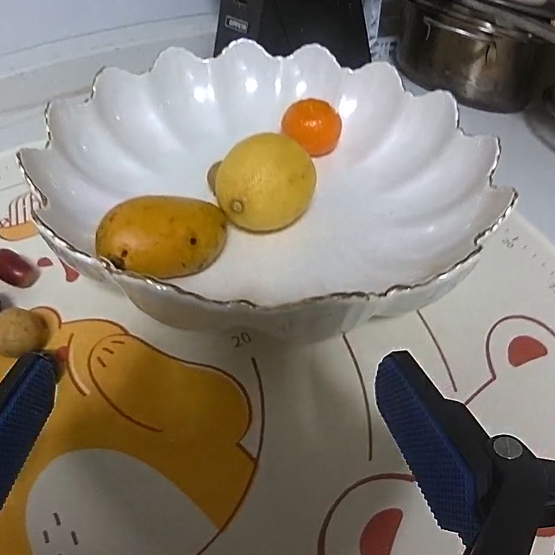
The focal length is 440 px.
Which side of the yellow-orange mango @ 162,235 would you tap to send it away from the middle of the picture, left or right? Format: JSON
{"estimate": "right"}

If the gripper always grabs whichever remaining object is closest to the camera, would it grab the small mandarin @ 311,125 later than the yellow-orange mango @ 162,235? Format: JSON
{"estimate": "yes"}

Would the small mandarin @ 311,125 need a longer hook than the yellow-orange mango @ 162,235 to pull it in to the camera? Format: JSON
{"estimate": "yes"}

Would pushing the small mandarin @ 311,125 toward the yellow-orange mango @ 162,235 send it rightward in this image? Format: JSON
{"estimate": "no"}

